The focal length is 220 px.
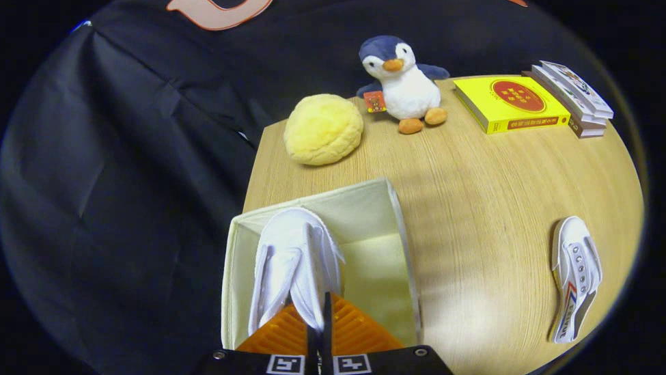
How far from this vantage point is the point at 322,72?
606 mm

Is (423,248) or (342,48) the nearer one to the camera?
(423,248)

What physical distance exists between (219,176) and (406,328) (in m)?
0.888

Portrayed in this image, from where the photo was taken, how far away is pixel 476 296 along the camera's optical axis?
22.6cm

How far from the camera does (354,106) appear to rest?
1.320 feet

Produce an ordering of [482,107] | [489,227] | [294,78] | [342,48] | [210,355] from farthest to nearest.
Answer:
[294,78] → [342,48] → [482,107] → [489,227] → [210,355]

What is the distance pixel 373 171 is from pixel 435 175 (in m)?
0.114

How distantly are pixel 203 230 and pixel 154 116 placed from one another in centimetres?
54.2

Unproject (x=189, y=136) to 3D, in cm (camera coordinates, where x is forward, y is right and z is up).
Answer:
(69.9, -53.0, 23.1)

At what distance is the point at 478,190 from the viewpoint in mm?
308

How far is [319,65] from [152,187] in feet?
2.325

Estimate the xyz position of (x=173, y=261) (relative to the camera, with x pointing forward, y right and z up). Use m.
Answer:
(0.572, -0.533, -0.273)

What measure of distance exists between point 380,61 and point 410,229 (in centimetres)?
31.6

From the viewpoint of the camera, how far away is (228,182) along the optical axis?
2.910 feet

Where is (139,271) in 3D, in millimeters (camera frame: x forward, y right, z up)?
(436, -581, -276)

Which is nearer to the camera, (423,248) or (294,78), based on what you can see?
(423,248)

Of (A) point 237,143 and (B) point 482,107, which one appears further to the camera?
(A) point 237,143

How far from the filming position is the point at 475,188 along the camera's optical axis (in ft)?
1.020

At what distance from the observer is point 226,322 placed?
17.1 cm

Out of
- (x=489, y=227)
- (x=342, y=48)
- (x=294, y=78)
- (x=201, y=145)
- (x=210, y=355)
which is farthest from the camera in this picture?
(x=201, y=145)

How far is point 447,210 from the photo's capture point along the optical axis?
31.5cm

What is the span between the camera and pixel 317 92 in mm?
691

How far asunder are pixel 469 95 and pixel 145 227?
959 millimetres
